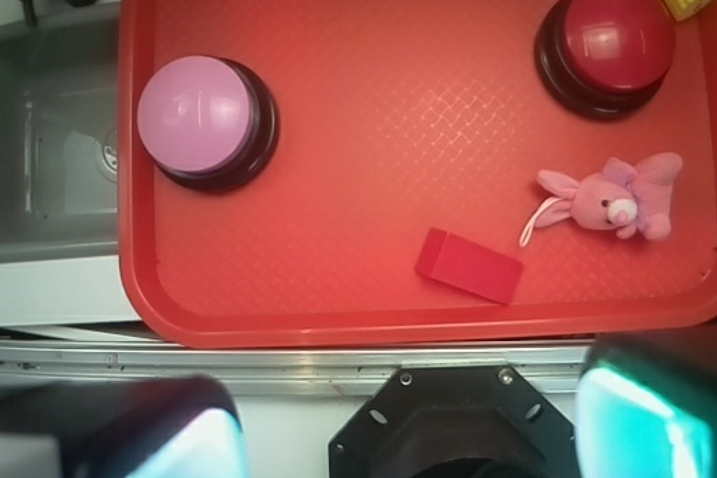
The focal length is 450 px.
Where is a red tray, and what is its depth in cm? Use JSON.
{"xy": [411, 328], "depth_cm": 28.0}
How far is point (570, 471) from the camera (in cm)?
25.3
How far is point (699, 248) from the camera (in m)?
0.30
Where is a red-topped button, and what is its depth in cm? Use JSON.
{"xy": [609, 40], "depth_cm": 26.4}
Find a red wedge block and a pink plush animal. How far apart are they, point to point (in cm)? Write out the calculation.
Red wedge block: at (470, 265), depth ≈ 28.2 cm
Pink plush animal: at (610, 200), depth ≈ 26.6 cm
Gap across the image ≈ 9.0 cm
Depth gap = 28.2 - 26.6 = 1.6 cm
Total distance = sqrt(gap across the image^2 + depth gap^2) = sqrt(9.0^2 + 1.6^2) = 9.1 cm
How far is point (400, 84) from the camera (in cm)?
29.5
